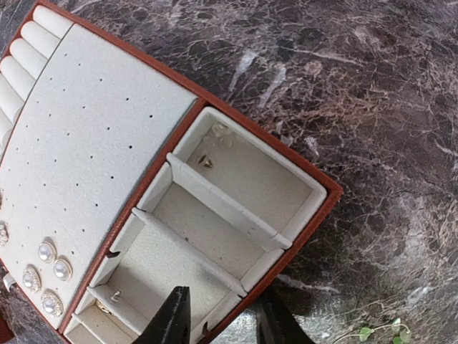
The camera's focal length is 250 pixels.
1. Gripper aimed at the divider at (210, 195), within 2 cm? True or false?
False.
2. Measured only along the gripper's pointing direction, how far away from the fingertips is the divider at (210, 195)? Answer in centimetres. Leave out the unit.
1.4
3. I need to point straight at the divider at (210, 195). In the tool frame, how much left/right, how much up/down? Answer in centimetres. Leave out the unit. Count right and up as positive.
(-0.5, 4.2)
